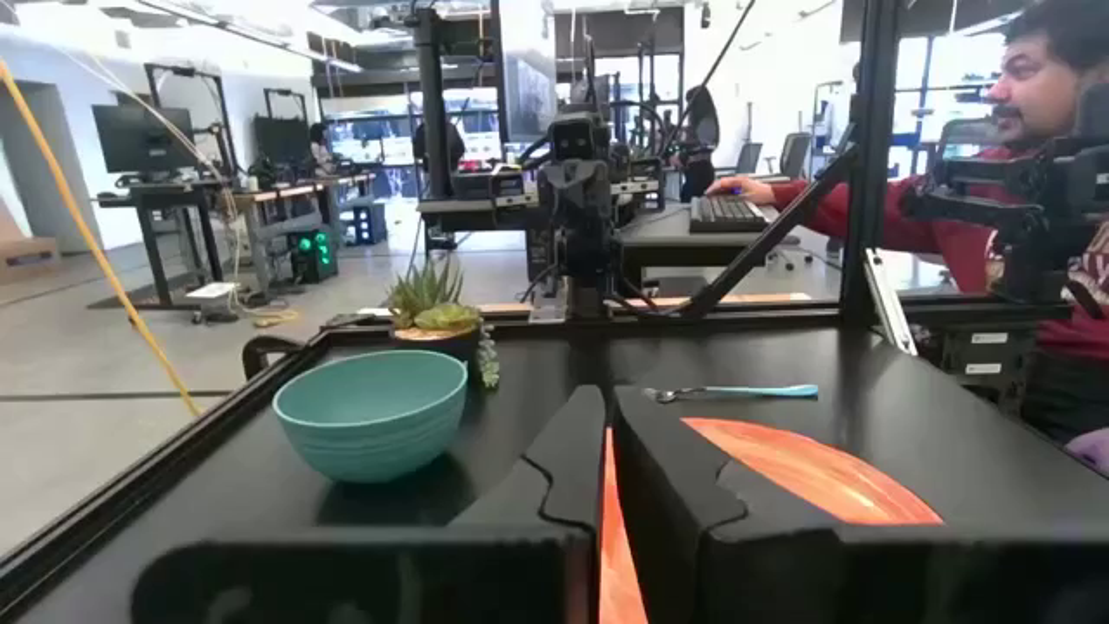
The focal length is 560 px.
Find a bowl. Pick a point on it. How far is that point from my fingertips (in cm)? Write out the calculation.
Where the fingertips would meet: at (611, 415), depth ≈ 11.0 cm
Bowl: at (375, 434), depth ≈ 39.6 cm
Forward = object depth − fingertip depth = 39.6 − 11.0 = 28.6 cm
Right of the fingertips ≈ -14.0 cm
Down from the fingertips ≈ 6.4 cm
Total distance = √(forward² + right² + down²) = √(28.6² + (-14.0)² + 6.4²) = 32.5 cm
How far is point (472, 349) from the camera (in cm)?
62.7
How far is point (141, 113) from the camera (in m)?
3.585
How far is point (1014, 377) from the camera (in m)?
0.752
